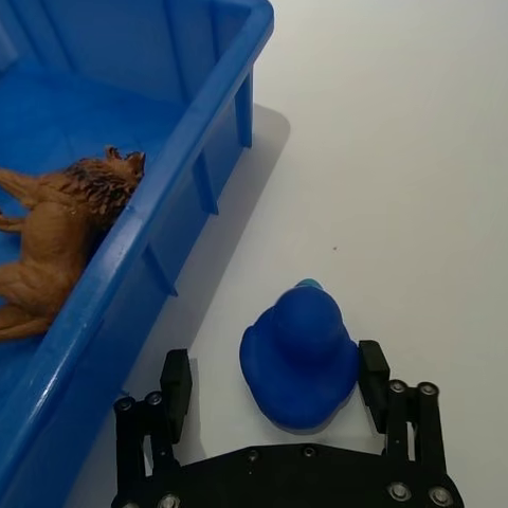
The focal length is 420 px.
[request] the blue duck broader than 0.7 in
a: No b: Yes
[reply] b: Yes
